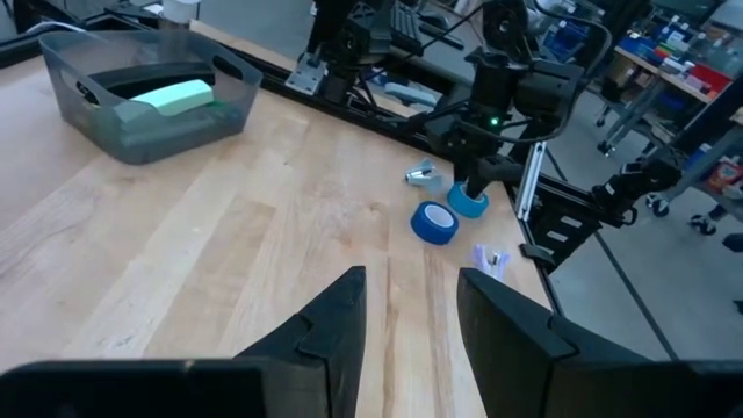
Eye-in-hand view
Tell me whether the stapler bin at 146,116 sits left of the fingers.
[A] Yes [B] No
A

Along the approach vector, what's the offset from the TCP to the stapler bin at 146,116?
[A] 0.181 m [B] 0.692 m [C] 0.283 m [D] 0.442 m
C

